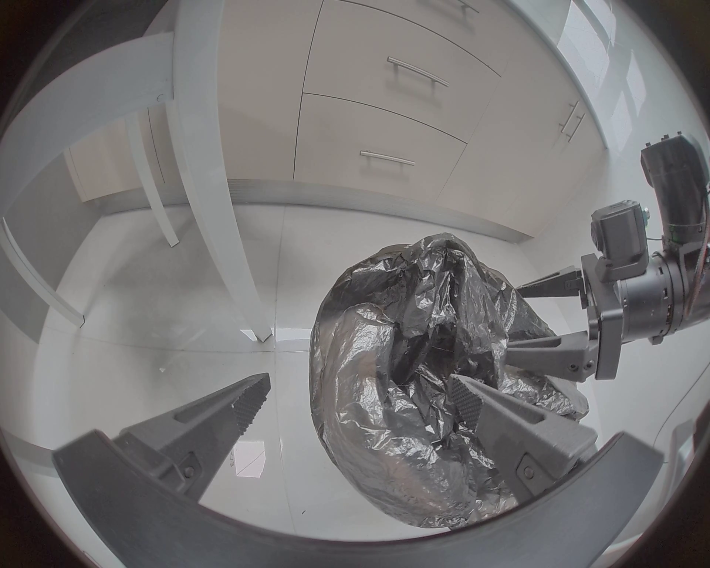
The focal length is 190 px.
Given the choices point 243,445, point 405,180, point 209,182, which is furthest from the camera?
point 405,180

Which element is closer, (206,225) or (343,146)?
(206,225)

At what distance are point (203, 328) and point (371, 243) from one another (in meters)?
0.477

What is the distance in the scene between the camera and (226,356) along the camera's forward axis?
11.42 inches

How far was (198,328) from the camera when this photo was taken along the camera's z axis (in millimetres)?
298

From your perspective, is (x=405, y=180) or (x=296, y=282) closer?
(x=296, y=282)

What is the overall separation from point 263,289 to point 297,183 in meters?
0.349

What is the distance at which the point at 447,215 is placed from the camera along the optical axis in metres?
0.723

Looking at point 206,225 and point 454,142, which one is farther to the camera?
point 454,142

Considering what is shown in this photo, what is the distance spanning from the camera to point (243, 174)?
416mm

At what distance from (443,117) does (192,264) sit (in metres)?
0.722

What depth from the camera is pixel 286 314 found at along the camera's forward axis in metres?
0.371

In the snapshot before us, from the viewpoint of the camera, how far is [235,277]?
7.27 inches

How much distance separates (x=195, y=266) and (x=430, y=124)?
2.230ft

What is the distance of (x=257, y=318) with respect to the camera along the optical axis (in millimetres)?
270

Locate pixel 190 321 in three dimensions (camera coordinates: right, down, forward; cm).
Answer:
(-32.5, 7.1, 30.1)

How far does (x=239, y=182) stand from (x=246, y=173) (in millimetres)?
89

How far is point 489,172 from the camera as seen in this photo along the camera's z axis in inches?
19.95

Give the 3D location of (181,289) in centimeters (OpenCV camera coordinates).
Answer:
(-38.1, 1.0, 33.0)

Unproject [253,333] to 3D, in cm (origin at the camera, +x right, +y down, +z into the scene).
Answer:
(-19.2, 9.2, 33.0)

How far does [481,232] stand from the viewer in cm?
84.8

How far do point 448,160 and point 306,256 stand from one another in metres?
0.498

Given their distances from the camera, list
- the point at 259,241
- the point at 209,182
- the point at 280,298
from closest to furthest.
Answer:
1. the point at 209,182
2. the point at 280,298
3. the point at 259,241
